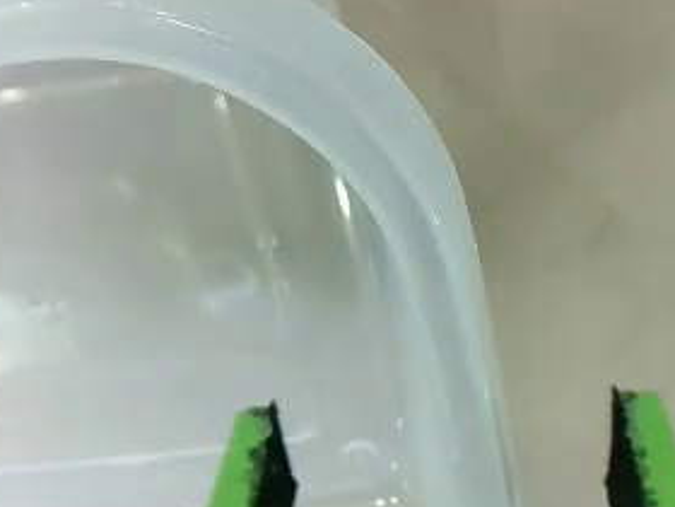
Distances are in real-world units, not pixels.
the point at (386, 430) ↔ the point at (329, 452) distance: 18mm
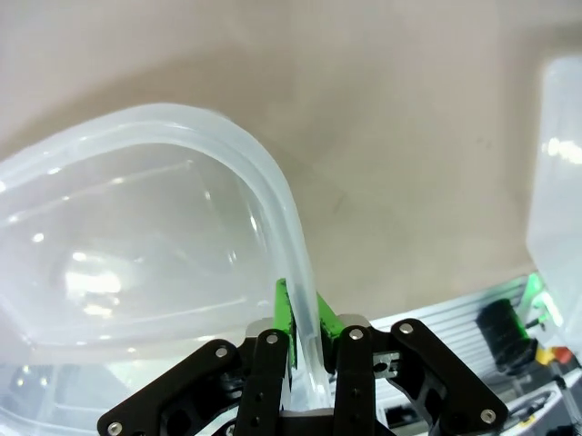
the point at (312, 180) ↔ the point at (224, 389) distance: 135mm
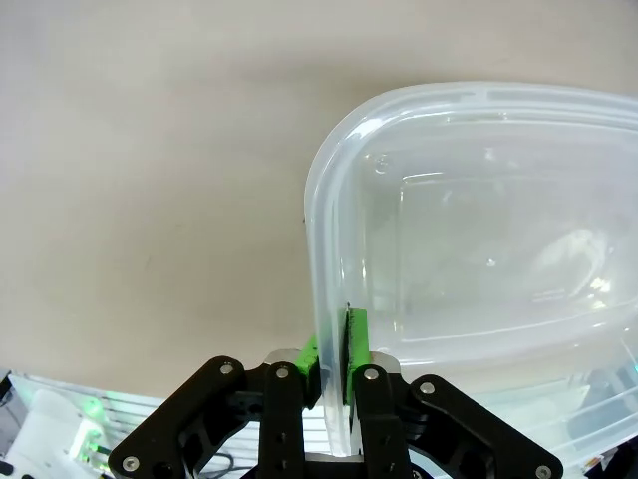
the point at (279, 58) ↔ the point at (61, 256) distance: 202mm
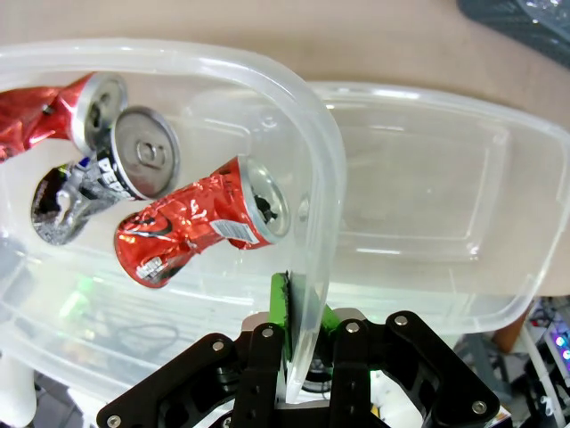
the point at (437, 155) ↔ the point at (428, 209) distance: 60mm
